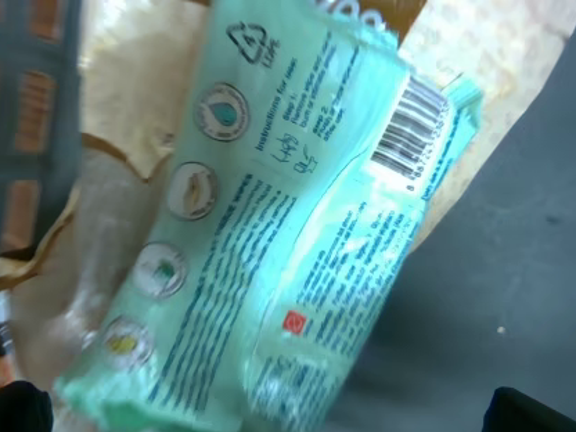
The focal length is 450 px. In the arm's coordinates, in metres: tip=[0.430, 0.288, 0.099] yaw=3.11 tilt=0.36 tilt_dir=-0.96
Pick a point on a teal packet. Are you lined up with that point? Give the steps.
Teal packet: pixel (213, 367)
Where the gripper would land: (278, 360)
Offset right in the picture ≈ -0.016 m
Offset up in the picture ≈ -0.001 m
Picture right, in the arm's axes = (cos(yaw), sin(yaw)) = (cos(3.11), sin(3.11)) = (-1.000, 0.032)
Picture up, in the arm's axes = (-sin(yaw), cos(yaw)) = (-0.032, -1.000)
Move = offset right × picture right + offset up × picture up = -0.016 × (-1.000, 0.032) + (-0.001) × (-0.032, -1.000) = (0.016, 0.000) m
Target = tip + move = (0.430, 0.288) + (0.016, 0.000) = (0.446, 0.288) m
Distance to move = √(0.016² + 0.000²) = 0.016 m
Lined up (within 0.02 m)? 0.016 < 0.02, so yes
